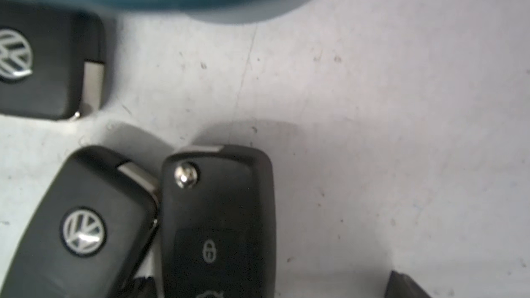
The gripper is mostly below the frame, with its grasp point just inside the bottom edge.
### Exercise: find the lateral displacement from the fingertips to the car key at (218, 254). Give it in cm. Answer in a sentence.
To be in line with the car key at (218, 254), the fingertips should slide 1.5 centimeters to the left.

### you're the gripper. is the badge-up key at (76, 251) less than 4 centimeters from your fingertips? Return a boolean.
false

